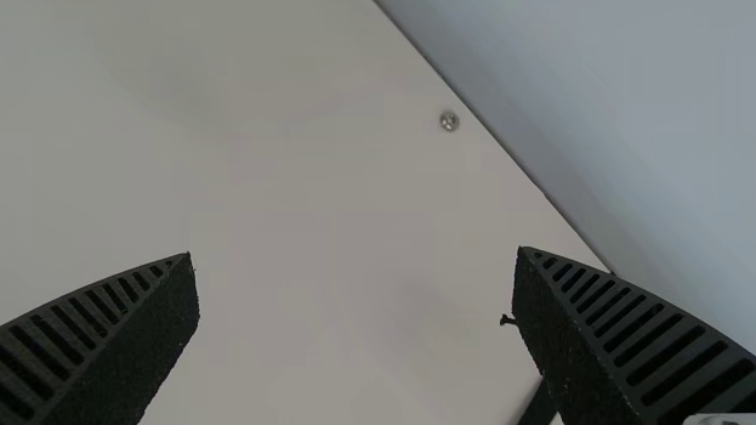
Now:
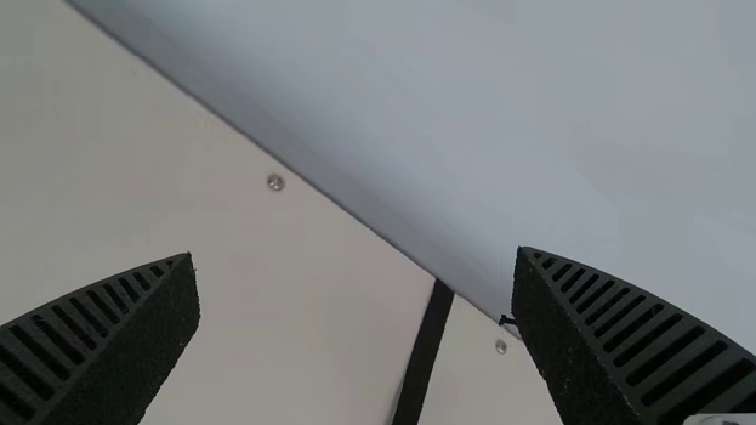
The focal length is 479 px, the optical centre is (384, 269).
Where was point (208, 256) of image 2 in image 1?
[355, 194]
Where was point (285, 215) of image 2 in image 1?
[451, 162]
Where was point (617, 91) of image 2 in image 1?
out of view
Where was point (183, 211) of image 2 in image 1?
[341, 138]
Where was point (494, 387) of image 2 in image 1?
hidden
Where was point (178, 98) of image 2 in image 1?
[363, 6]
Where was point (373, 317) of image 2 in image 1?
hidden
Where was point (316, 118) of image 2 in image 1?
[515, 50]
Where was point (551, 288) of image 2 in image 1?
on the gripper
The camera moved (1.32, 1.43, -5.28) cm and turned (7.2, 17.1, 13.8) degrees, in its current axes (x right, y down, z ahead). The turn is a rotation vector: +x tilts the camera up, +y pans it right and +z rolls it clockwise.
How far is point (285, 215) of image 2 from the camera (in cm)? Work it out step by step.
In image 1: (451, 162)
Lens distortion: small
Without the rotation = (451, 162) rotated by (-7.2, -17.1, -13.8) degrees = (288, 227)
Disparity in y = 227 - 215 = 12 px
Pixels from centre = 227 - 269 = -42 px
Depth = (focal length * move down - pixels from centre * move ahead) / disparity = (479 * 1.43 - (-42) * (-5.28)) / 12 = (684.97 - 221.76) / 12 = 463.21 / 12 = 38.6 cm
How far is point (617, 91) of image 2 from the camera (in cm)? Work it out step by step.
In image 1: out of view, so can't triangulate
Depth: about 32.3 cm
